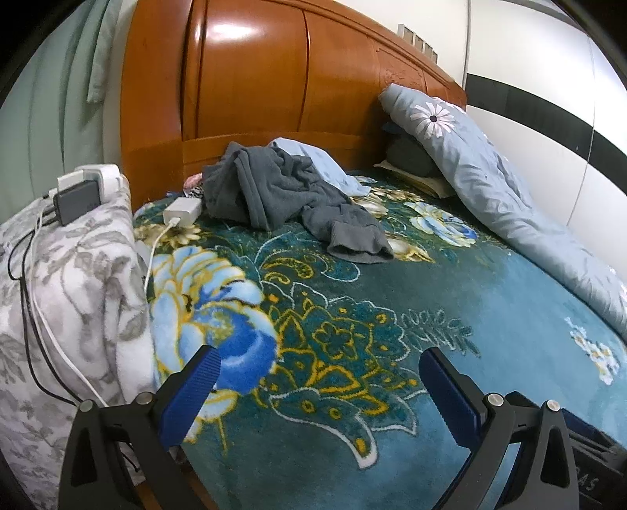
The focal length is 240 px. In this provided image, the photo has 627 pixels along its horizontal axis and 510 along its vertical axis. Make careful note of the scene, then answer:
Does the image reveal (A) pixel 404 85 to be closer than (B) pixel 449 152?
No

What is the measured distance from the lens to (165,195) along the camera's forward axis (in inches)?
15.76

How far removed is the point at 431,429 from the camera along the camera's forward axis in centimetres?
14.1

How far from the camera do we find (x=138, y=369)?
5.54 inches

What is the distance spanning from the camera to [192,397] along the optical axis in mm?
75

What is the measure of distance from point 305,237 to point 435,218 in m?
0.34

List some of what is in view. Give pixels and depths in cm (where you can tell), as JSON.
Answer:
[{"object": "grey floral throw", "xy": [71, 294]}, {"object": "dark power bank", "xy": [78, 200]}, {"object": "teal floral blanket", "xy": [451, 298], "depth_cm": 27.6}, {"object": "pale blue garment", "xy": [321, 165], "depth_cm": 47.9}, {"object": "white charger", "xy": [183, 210], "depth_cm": 29.7}, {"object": "wooden headboard", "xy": [251, 86], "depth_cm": 37.8}]

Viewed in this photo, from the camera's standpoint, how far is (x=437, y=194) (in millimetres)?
601

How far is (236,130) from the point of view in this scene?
429 mm

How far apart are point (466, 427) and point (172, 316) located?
229mm

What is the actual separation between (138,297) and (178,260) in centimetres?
10.8

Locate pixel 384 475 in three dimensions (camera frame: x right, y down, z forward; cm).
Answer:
(4.4, 13.1, 11.3)

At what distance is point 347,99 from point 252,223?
0.51m

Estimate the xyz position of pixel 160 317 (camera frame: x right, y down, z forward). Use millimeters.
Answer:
(-146, 40, 188)

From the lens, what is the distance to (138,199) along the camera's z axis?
36.2 centimetres

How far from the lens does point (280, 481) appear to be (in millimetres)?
107

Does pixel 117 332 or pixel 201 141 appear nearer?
pixel 117 332

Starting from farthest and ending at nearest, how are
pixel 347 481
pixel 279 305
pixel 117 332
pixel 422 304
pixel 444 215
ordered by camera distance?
pixel 444 215
pixel 422 304
pixel 279 305
pixel 117 332
pixel 347 481
